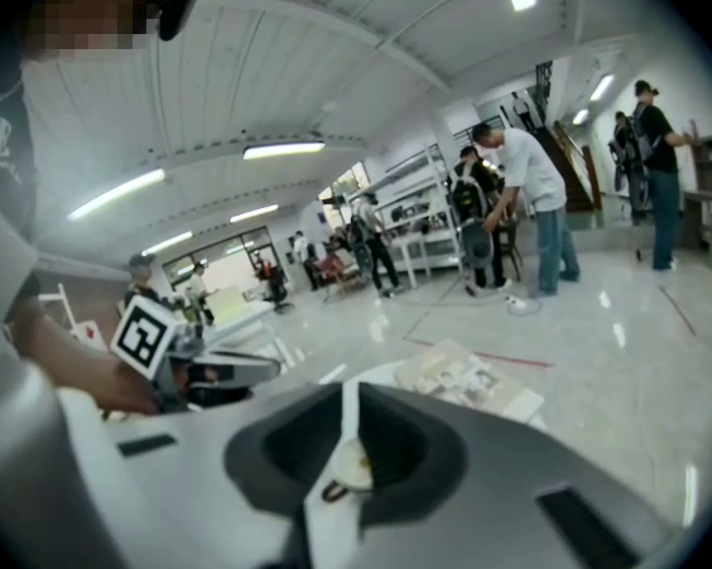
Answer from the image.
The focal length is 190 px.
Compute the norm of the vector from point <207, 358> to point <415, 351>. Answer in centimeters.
156.1 cm
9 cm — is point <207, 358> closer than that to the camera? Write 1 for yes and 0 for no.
0
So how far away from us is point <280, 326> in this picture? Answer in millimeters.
3371 mm
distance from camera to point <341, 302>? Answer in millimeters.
3490 mm
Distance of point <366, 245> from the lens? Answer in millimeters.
2758 mm
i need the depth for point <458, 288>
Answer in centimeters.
227.8 cm
